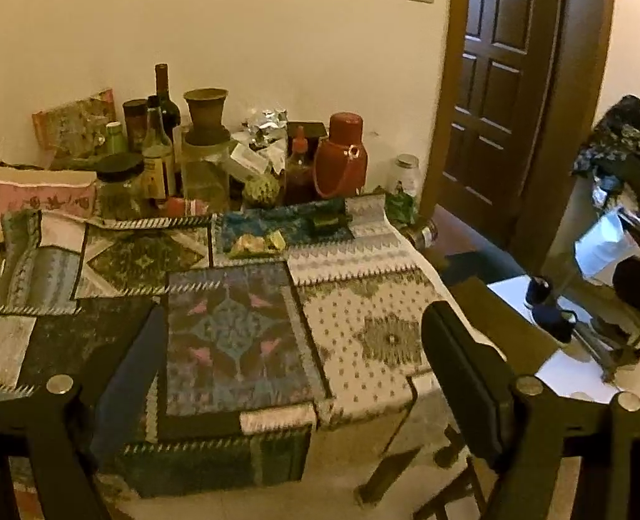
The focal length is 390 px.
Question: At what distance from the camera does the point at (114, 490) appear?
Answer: 43 centimeters

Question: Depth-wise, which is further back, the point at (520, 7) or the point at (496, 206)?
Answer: The point at (496, 206)

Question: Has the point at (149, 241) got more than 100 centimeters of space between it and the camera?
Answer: No

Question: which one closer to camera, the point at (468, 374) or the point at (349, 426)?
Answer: The point at (468, 374)

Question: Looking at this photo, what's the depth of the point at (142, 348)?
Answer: 10 centimeters

